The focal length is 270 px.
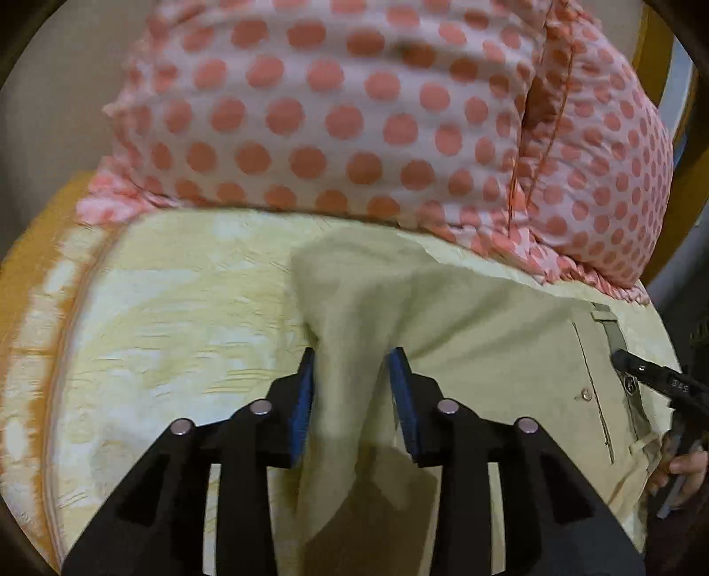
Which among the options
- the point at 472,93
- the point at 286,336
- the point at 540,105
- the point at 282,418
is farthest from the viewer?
the point at 540,105

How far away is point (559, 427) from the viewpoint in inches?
5.03

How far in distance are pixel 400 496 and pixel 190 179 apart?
0.271 metres

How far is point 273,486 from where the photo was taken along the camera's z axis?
9.8cm

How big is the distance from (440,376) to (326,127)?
0.191 metres

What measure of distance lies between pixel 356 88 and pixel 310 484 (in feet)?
0.814

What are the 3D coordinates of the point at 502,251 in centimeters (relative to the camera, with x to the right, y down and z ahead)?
(15.3, -3.9, 24.9)

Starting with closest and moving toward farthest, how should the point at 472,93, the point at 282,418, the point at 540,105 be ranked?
the point at 282,418 → the point at 472,93 → the point at 540,105

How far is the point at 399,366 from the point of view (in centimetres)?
10.4

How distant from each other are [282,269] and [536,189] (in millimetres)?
333

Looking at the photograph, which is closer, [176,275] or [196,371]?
[196,371]

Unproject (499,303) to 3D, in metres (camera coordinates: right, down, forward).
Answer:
(0.099, 0.009, 0.165)

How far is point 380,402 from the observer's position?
0.120 metres

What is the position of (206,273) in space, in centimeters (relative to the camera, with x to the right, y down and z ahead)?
(-10.4, -1.2, 17.2)

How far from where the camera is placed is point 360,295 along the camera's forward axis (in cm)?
13.0

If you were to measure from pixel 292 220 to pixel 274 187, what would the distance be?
0.033 meters

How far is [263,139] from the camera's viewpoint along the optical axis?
0.592 feet

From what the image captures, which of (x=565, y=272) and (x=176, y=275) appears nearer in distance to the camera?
(x=176, y=275)

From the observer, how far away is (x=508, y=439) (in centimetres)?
6.4

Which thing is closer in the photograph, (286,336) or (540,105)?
(286,336)

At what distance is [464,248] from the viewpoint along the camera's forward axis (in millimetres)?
254

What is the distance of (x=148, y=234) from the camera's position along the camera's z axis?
18.4cm

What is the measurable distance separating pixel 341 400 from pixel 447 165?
0.210 meters
